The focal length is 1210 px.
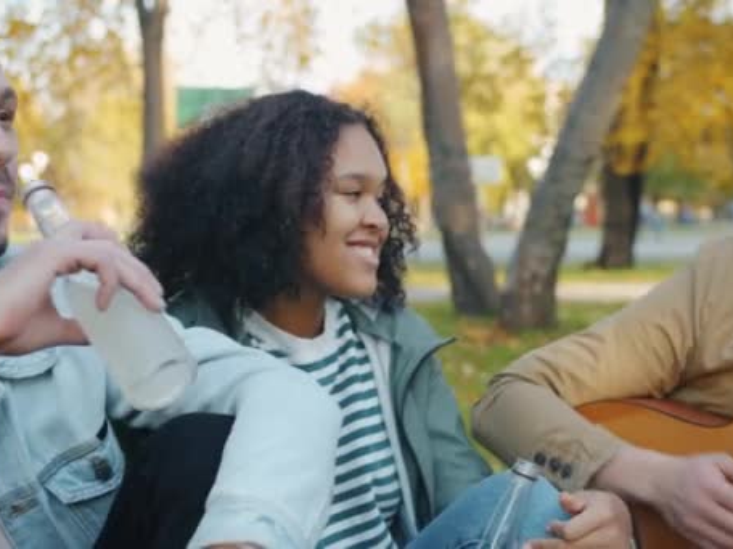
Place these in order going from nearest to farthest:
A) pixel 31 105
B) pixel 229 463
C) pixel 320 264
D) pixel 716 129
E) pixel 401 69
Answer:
pixel 229 463
pixel 320 264
pixel 31 105
pixel 716 129
pixel 401 69

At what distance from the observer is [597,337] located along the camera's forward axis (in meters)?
2.68

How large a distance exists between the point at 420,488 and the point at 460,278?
793cm

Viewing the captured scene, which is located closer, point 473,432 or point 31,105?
point 473,432

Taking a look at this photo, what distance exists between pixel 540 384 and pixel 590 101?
6.67 metres

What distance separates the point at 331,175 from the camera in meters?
2.67

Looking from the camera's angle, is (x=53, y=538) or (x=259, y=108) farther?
(x=259, y=108)

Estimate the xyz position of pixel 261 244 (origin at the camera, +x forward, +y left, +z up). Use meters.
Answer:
(2.70, 0.23, 0.07)

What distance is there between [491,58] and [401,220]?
28.5 m

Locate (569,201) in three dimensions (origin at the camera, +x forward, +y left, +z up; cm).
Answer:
(938, -158, 57)

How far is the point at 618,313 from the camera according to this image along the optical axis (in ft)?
8.94

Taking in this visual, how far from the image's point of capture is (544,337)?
937 cm

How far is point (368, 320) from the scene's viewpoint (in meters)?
2.74

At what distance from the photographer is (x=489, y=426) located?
275 cm

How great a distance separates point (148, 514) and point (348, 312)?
3.34 feet

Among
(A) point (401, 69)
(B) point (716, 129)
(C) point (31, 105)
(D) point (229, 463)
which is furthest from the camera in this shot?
(A) point (401, 69)

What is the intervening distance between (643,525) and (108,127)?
3697cm

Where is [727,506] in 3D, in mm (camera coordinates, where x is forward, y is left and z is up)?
(2369, -711, -458)

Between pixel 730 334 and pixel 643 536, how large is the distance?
476 mm

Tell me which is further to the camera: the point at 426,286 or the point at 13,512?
the point at 426,286

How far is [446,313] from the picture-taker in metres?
11.2

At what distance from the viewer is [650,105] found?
1694cm

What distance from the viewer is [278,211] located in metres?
2.68
